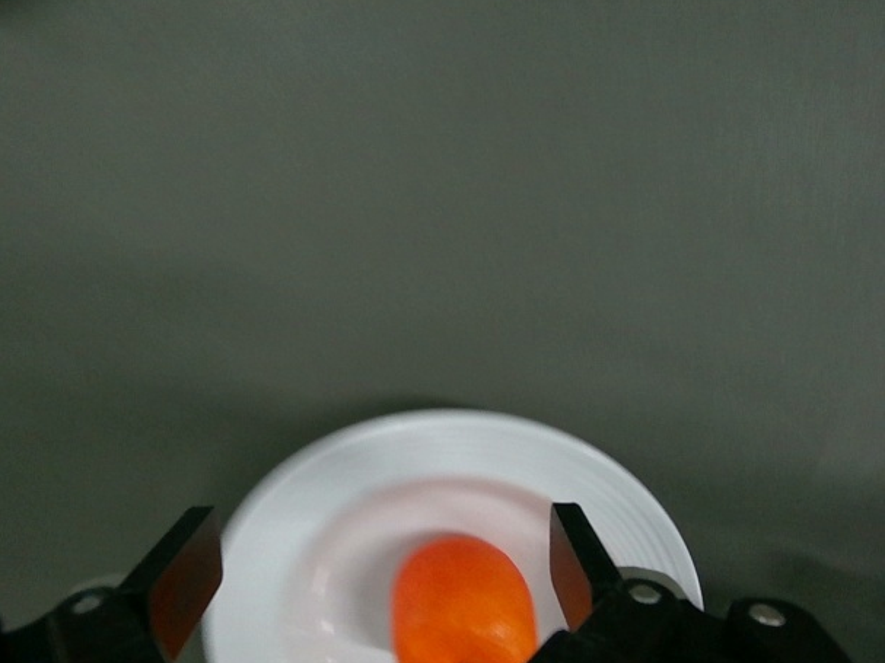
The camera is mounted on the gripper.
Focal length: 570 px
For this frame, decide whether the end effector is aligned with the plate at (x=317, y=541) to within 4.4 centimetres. no
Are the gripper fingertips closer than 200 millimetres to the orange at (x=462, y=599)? yes
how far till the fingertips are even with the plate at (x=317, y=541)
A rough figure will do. 4 inches
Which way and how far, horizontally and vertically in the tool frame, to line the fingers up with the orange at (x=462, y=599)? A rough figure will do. 1 inch right, 2 inches down
